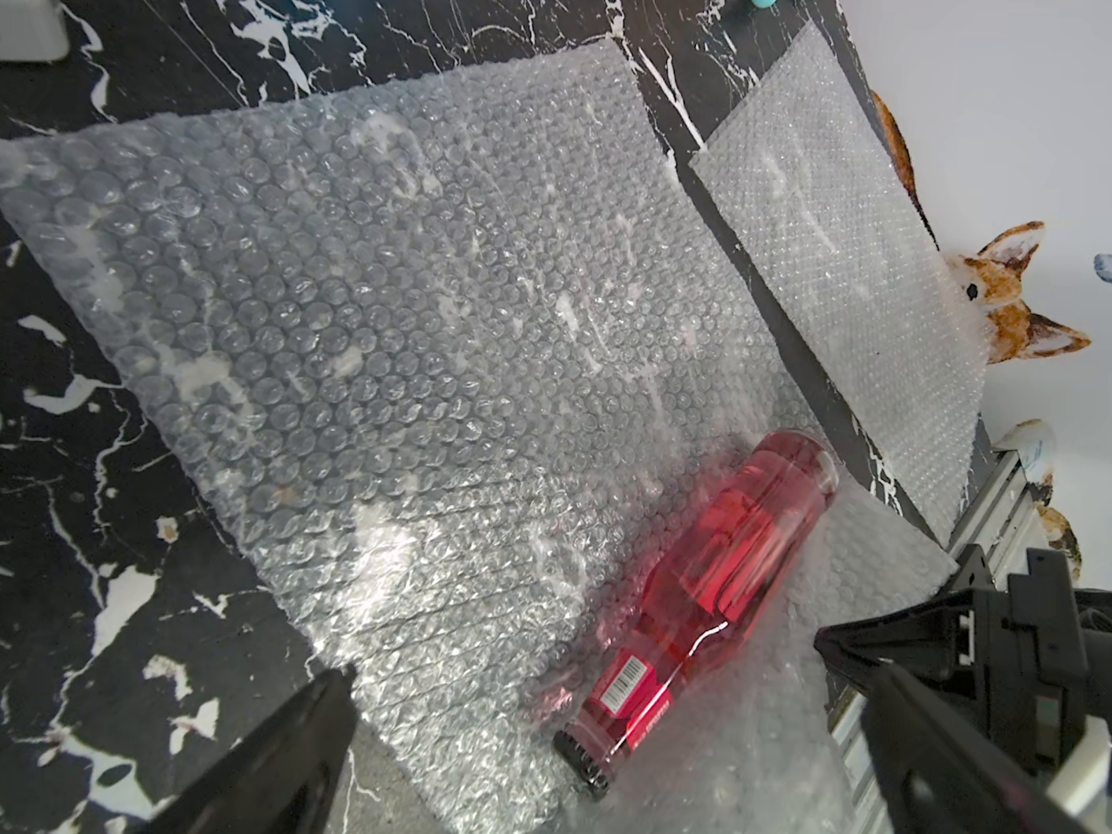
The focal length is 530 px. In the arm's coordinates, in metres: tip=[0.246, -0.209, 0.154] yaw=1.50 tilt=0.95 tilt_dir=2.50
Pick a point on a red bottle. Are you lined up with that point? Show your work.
Red bottle: pixel (712, 581)
Going straight down, the gripper lands at: (389, 626)
Error right in the picture ≈ 0.135 m
Error up in the picture ≈ 0.015 m
Picture right, in the arm's axes = (cos(yaw), sin(yaw)) = (cos(1.50), sin(1.50)) = (0.071, 0.997)
Picture up, in the arm's axes = (-sin(yaw), cos(yaw)) = (-0.997, 0.071)
Move = error right × picture right + error up × picture up = 0.135 × (0.071, 0.997) + 0.015 × (-0.997, 0.071) = (-0.005, 0.136) m
Target = tip + move = (0.246, -0.209) + (-0.005, 0.136) = (0.241, -0.073) m
Length of the move = √((-0.005)² + 0.136²) = 0.136 m
Lined up (within 0.02 m)? 0.136 ≥ 0.02, so no
